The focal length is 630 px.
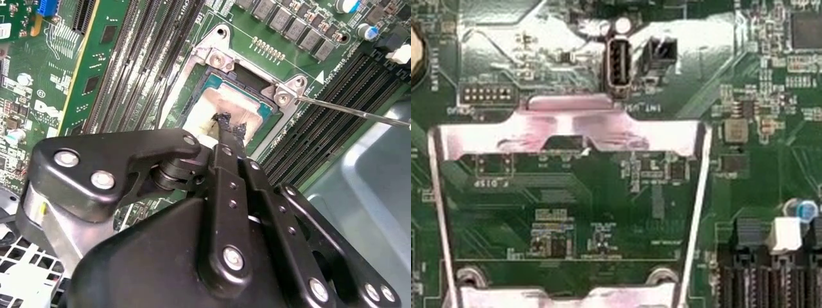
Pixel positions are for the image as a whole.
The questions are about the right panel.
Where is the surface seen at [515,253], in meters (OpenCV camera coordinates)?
(-0.029, 0.029, 0.176)

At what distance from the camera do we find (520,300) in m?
0.17

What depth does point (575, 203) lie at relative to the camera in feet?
0.59

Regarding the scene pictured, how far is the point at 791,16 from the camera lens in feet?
0.64

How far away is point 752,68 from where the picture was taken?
191 millimetres

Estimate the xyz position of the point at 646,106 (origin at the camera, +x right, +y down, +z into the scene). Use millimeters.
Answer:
(8, -14, 186)

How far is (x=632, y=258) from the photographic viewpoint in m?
0.18

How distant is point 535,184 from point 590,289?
0.111ft

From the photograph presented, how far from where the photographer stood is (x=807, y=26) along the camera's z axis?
19.5 centimetres

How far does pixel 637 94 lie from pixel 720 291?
6.1 cm

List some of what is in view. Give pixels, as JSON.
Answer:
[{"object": "cpu cover", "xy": [570, 122]}]

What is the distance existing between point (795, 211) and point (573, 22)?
0.274 ft

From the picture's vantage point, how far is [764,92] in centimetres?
19.1

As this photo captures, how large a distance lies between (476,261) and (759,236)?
7.8cm

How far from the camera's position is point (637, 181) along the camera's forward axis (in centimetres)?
18.3
